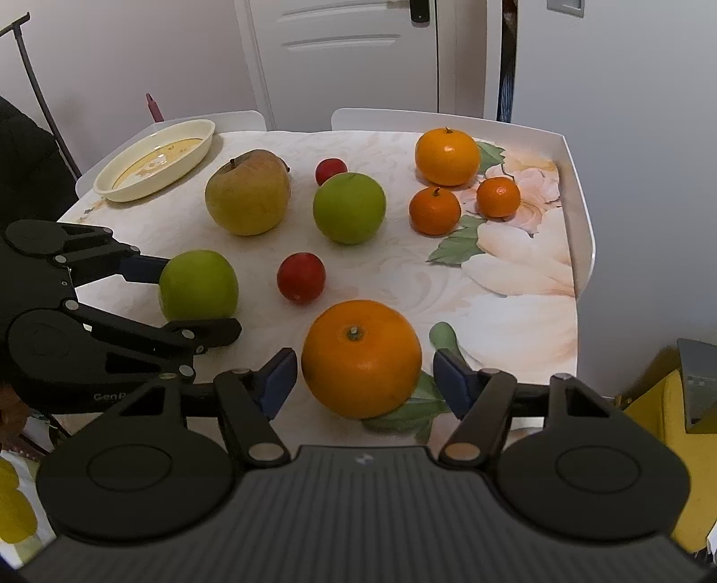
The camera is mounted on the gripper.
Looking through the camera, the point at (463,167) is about 266 millimeters away.
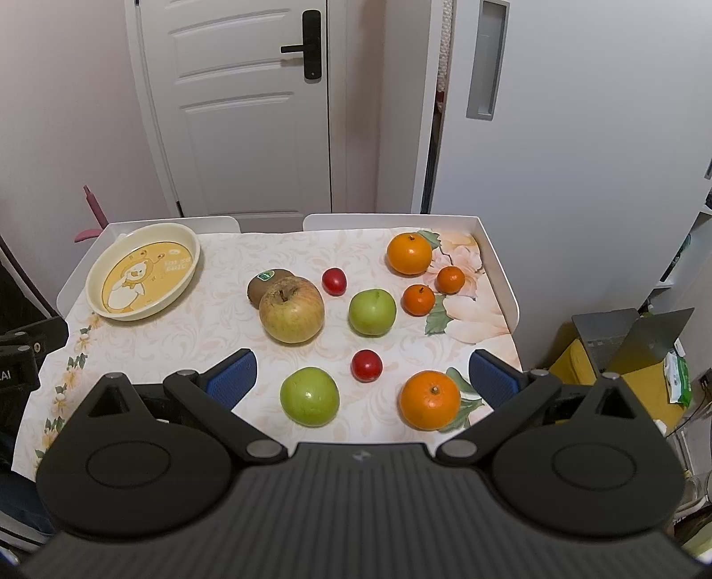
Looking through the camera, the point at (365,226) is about 500 millimeters away.
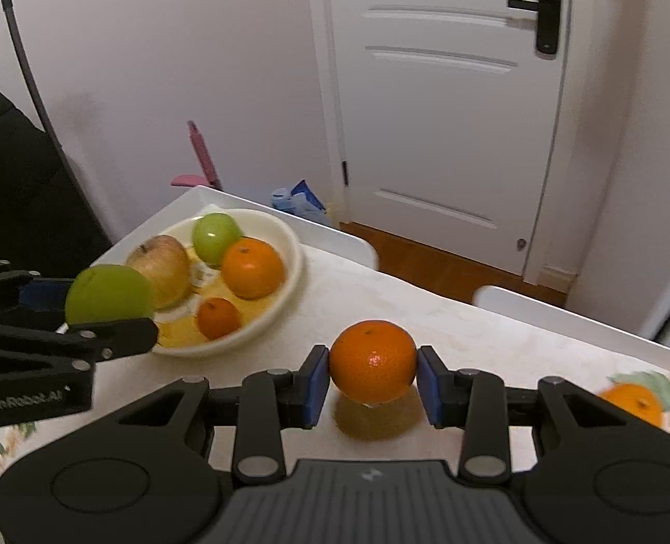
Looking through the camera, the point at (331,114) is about 1347 millimeters away.
